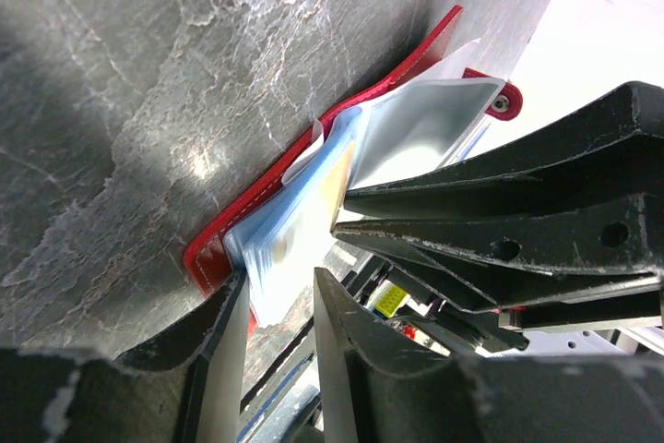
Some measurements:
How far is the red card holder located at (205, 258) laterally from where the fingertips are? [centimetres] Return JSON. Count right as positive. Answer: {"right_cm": -2.4}
